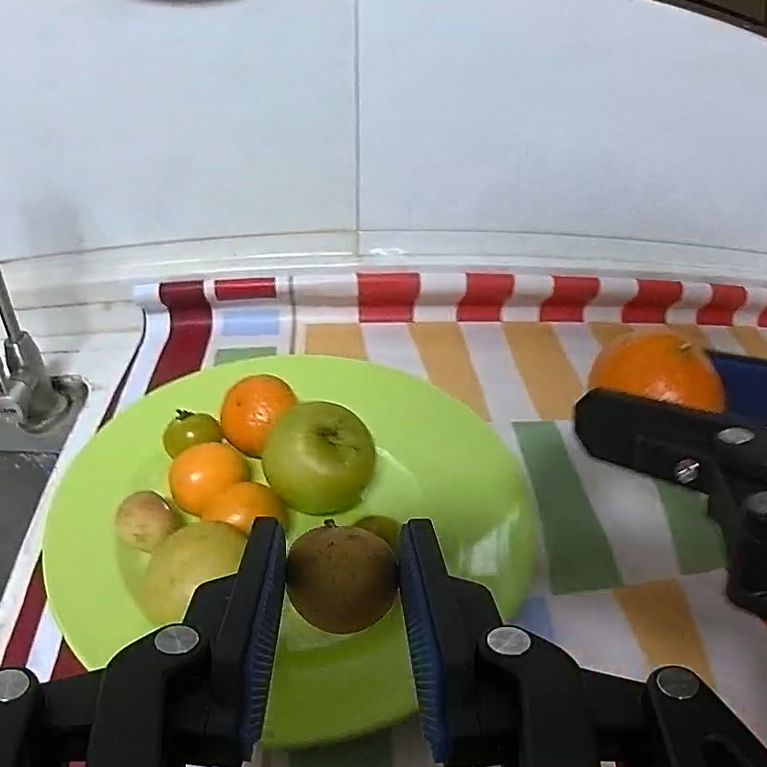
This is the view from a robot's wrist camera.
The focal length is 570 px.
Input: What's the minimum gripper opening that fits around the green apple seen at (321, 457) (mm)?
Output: 49 mm
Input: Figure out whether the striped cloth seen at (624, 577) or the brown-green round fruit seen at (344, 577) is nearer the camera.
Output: the brown-green round fruit
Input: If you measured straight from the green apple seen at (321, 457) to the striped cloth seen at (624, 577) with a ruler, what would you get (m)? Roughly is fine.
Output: 0.15 m
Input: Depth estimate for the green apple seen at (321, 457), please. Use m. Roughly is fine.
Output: 0.23 m
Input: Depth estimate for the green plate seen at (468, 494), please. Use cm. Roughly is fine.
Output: 26 cm
